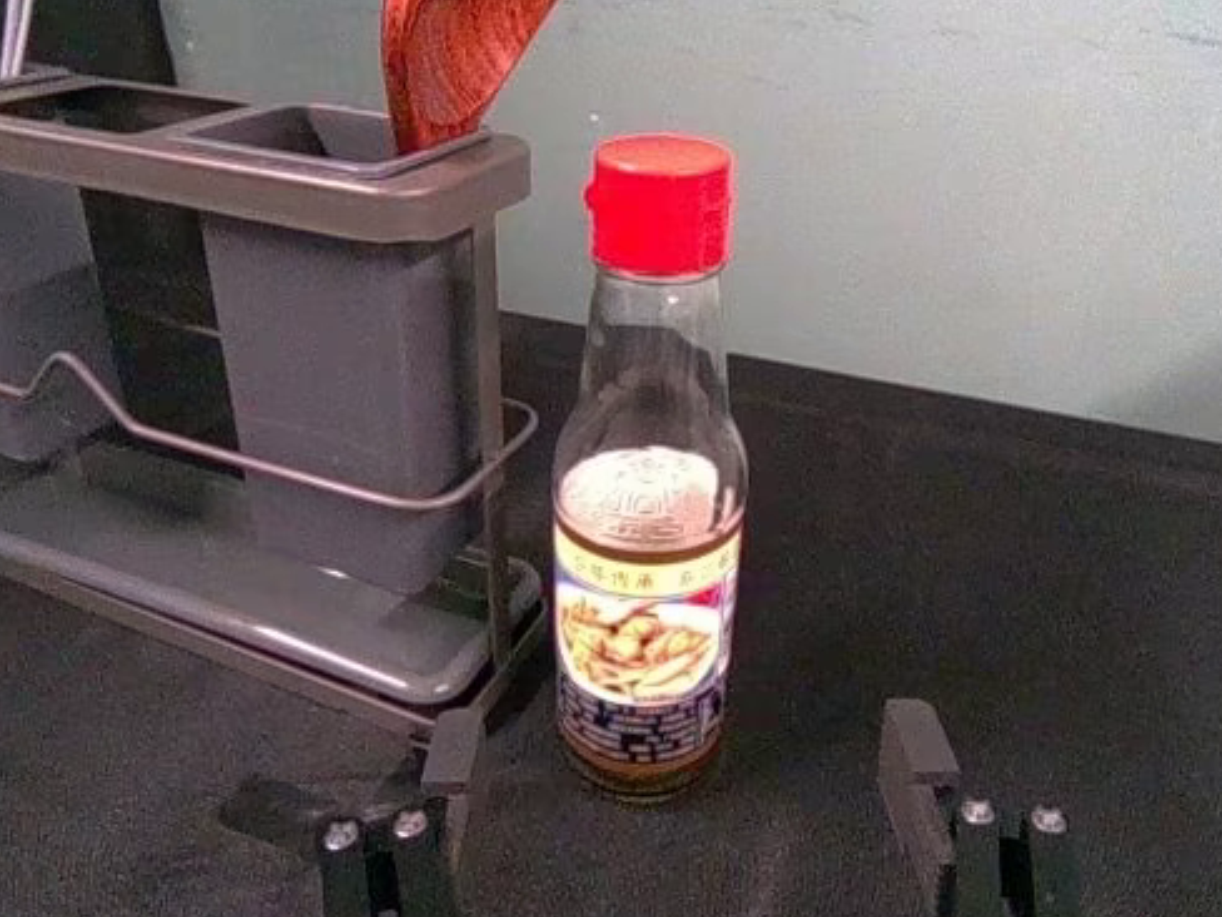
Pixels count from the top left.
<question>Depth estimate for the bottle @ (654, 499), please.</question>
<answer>It's roughly 8.8 in from the lens.</answer>
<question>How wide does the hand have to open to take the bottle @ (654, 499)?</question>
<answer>It's about 1.8 in across.</answer>
